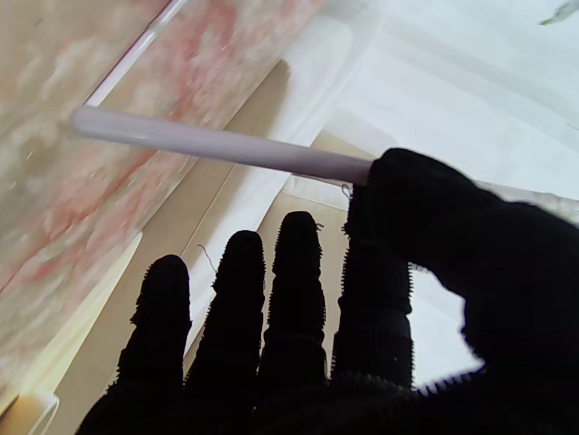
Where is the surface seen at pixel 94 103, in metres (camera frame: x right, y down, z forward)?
(-0.154, -0.090, 0.260)

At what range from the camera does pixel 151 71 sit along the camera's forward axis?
0.964 feet

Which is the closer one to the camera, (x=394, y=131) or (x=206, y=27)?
(x=206, y=27)

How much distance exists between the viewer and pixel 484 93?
2.037ft

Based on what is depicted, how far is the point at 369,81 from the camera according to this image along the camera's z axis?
0.593m

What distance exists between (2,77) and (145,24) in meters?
0.109

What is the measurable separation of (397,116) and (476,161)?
0.555 ft

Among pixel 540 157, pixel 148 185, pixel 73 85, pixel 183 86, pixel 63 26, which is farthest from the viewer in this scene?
pixel 540 157

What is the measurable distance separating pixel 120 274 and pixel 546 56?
2.860ft

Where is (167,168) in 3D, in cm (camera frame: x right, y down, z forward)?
(-16.5, -6.6, 44.6)

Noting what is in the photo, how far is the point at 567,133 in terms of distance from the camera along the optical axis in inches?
24.73

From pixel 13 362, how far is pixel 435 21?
86.9cm

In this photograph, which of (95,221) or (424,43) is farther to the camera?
(424,43)

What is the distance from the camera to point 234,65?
423mm

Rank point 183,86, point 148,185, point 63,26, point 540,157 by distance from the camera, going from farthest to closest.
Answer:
point 540,157 → point 148,185 → point 183,86 → point 63,26

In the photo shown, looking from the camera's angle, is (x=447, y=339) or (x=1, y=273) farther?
(x=447, y=339)

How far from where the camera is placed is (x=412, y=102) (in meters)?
0.600

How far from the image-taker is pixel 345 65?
58.4 centimetres

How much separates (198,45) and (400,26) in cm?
45.7

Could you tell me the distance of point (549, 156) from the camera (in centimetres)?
61.8

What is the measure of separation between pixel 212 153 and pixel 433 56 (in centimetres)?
64.9

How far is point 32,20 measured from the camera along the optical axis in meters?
0.179

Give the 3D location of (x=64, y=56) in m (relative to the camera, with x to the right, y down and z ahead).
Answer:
(-0.145, -0.104, 0.211)
